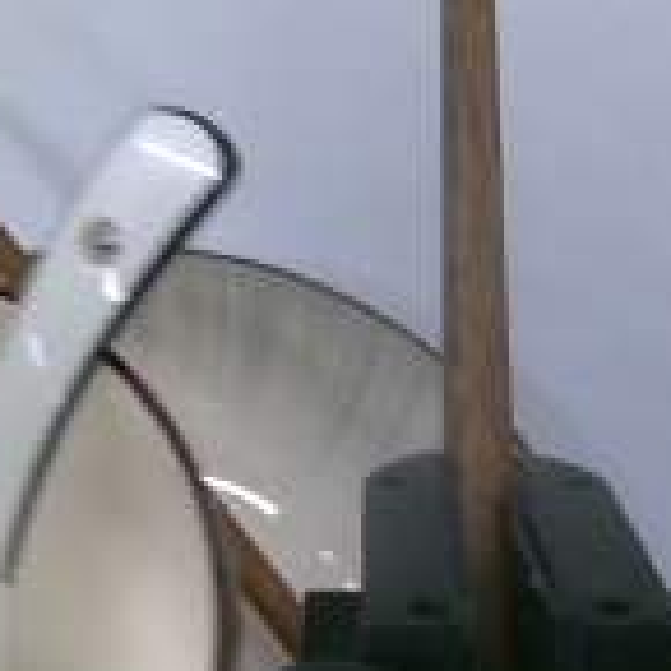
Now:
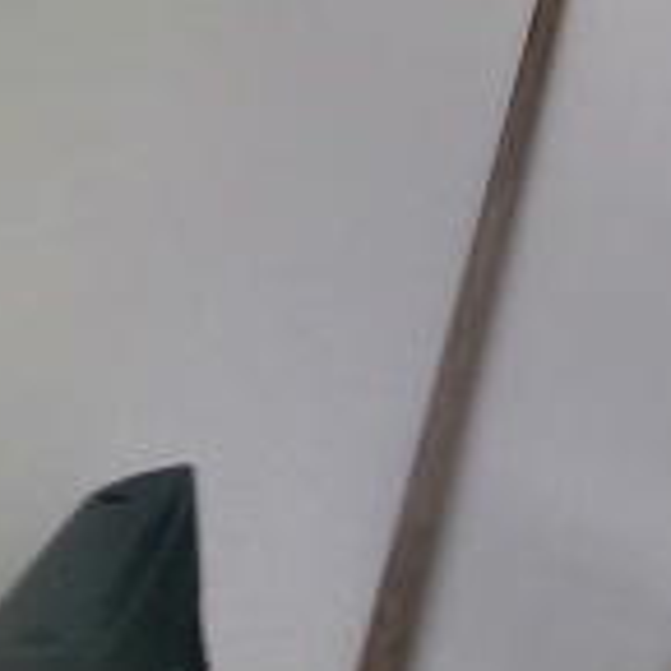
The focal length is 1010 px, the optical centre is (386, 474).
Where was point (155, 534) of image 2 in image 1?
on the gripper
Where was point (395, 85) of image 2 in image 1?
out of view
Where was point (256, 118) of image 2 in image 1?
out of view
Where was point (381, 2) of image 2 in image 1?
out of view
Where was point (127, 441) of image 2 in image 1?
out of view
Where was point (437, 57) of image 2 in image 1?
out of view
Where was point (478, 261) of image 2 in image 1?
out of view
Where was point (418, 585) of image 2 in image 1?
out of view
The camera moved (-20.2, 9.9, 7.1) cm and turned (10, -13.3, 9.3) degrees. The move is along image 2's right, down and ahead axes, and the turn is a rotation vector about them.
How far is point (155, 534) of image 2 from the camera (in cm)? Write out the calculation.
Match in image 1: it moves with the camera, so can't triangulate
Depth by eye ≈ 8.9 cm
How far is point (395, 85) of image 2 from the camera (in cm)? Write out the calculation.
Match in image 1: out of view, so can't triangulate
Depth by eye ≈ 22.2 cm
